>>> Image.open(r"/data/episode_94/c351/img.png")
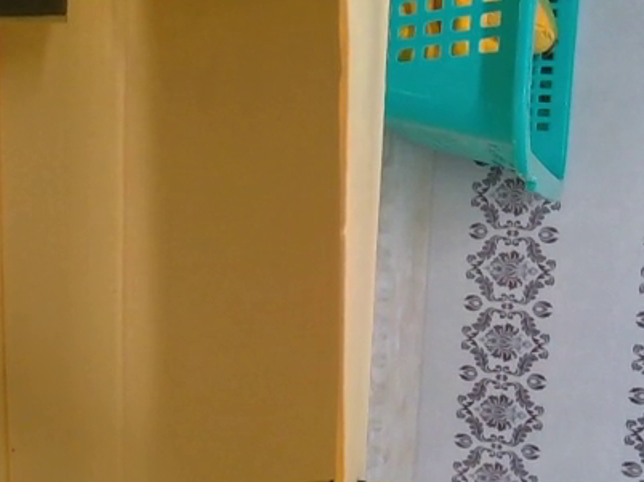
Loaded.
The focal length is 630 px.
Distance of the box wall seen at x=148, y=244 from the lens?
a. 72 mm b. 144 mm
b. 144 mm
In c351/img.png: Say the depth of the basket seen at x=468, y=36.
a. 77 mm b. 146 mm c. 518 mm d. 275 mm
d. 275 mm
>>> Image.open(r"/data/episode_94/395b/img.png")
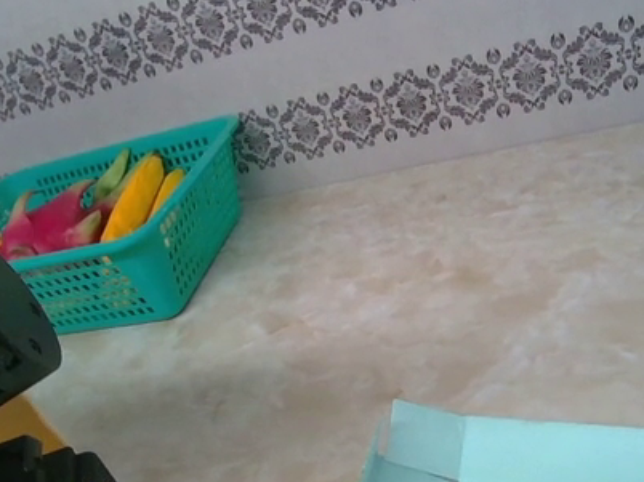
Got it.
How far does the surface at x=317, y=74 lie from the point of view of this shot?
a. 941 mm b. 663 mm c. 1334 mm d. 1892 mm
b. 663 mm
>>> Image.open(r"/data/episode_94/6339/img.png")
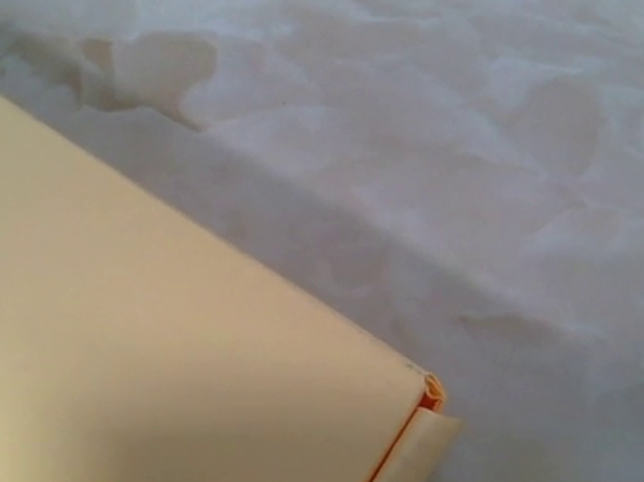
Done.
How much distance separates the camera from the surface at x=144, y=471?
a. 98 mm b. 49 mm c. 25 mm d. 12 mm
a. 98 mm
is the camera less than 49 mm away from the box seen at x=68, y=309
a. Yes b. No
b. No
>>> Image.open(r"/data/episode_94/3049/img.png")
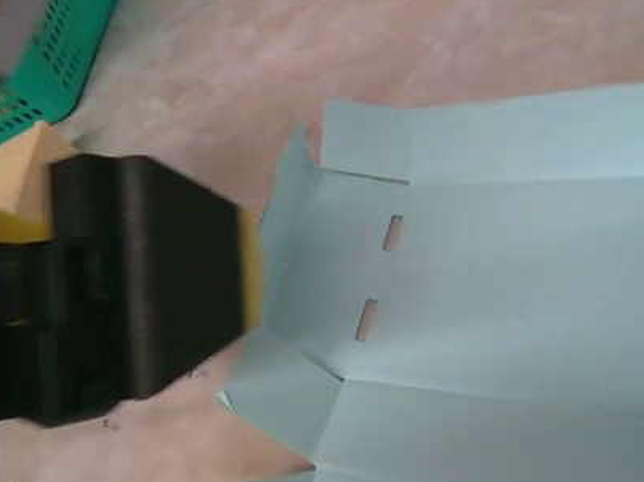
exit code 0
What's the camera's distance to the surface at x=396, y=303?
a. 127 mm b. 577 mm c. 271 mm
c. 271 mm
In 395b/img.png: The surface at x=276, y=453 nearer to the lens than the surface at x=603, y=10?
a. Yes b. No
a. Yes
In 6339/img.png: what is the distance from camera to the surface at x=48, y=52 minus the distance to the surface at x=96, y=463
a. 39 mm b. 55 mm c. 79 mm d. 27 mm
c. 79 mm
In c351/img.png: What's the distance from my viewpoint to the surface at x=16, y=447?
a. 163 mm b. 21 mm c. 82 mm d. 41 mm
a. 163 mm
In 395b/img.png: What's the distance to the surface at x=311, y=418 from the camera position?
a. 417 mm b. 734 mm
a. 417 mm
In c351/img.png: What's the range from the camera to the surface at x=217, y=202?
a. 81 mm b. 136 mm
b. 136 mm
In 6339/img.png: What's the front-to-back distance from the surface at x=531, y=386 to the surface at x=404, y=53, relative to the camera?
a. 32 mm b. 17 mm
a. 32 mm
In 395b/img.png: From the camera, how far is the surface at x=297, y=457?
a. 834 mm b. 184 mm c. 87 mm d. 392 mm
d. 392 mm
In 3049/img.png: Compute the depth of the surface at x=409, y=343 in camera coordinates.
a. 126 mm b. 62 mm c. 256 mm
c. 256 mm
